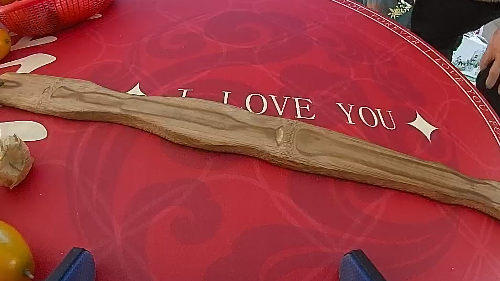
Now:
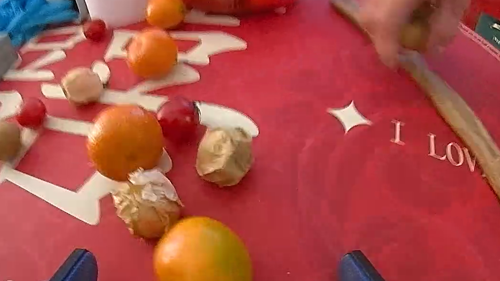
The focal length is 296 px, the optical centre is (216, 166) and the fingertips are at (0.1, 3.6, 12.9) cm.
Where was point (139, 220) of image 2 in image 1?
out of view
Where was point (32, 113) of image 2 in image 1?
out of view
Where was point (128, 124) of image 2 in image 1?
out of view
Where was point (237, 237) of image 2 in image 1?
[11, 227]
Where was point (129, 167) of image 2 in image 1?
out of view
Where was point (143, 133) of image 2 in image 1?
out of view
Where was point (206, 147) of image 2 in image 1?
out of view
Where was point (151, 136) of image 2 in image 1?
out of view
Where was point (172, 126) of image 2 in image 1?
out of view
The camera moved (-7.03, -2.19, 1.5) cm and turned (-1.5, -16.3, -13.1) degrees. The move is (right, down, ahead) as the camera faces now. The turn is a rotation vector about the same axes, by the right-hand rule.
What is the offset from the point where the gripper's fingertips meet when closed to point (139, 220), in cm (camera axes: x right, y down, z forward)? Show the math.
In image 1: out of view, so can't triangulate
Depth ≈ 11.2 cm
Right of the camera = (x - centre x) * depth / focal length = (139 - 216) * 11.2 / 296 = -2.9 cm
Down from the camera = (y - centre y) * depth / focal length = (220 - 166) * 11.2 / 296 = 2.0 cm
Offset = (right, down, depth) - fingertips = (-2.9, 2.0, 11.2) - (0.1, 3.6, 12.9) = (-3.0, -1.6, -1.7) cm
Between the fingers? no
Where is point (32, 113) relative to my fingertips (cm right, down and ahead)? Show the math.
In image 1: out of view, so can't triangulate
Depth ≈ 17.3 cm
Right of the camera ≈ -12.7 cm
Down from the camera ≈ -3.7 cm
Offset = (right, down, depth) - fingertips = (-12.7, -3.7, 17.3) - (0.1, 3.6, 12.9) = (-12.8, -7.3, 4.4) cm
Between the fingers? no
